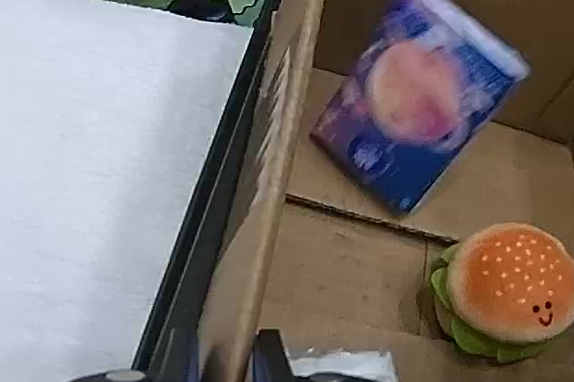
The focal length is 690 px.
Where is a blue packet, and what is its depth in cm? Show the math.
Location: (434, 71)
Opposite edges: (362, 53), (467, 142)
Size in the image = √((467 - 362)² + (142 - 53)²) = 138 px
Actual size ≈ 4.8 cm
Depth = focal length × actual size / size in the image = 690 × 4.8 / 138 = 24.0 cm
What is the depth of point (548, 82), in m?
0.26
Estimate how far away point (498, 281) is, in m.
0.22
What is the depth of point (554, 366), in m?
0.23
